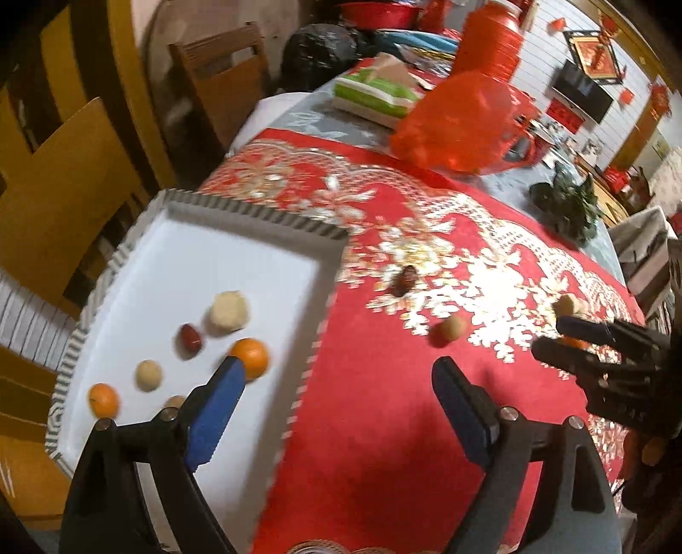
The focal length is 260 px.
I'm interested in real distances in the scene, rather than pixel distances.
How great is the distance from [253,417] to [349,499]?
101mm

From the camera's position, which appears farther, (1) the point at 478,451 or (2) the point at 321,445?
(2) the point at 321,445

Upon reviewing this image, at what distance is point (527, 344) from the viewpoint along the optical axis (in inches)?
9.17

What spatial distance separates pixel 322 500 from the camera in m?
0.15

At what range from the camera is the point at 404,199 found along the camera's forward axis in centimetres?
30.9

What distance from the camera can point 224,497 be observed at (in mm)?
141

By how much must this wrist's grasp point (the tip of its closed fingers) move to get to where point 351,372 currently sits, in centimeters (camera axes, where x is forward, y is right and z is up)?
(7.6, 1.0, -3.6)

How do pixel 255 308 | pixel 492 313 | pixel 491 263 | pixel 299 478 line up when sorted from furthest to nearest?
pixel 491 263 → pixel 492 313 → pixel 255 308 → pixel 299 478

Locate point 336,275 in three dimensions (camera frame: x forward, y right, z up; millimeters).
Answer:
(225, -2, 9)

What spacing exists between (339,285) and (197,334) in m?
0.13

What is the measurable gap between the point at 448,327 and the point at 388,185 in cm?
19.9

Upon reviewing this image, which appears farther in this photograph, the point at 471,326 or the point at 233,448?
the point at 471,326

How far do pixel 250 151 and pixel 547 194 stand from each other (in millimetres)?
513

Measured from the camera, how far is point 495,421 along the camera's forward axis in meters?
0.06

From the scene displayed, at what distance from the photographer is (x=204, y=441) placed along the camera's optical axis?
6.9 centimetres

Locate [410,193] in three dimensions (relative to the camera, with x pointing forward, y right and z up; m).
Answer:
(0.314, 0.092, 0.120)

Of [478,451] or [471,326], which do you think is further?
[471,326]

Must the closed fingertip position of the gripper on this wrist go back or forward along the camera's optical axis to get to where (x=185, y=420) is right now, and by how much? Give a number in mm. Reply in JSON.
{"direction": "back", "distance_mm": 65}

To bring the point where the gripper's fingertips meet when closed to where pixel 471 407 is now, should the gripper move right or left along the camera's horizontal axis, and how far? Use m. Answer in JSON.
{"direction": "right", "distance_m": 0.045}

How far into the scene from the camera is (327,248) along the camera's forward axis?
0.811 ft

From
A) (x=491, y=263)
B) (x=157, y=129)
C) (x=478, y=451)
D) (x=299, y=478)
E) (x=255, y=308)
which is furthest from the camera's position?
(x=157, y=129)

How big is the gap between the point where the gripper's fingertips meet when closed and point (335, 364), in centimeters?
8.4

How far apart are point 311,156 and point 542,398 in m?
0.42

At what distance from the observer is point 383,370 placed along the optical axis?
0.21 metres

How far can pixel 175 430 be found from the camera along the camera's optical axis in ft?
0.20

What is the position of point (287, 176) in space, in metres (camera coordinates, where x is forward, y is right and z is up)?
(0.309, -0.065, 0.140)

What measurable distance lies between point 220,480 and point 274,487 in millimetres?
44
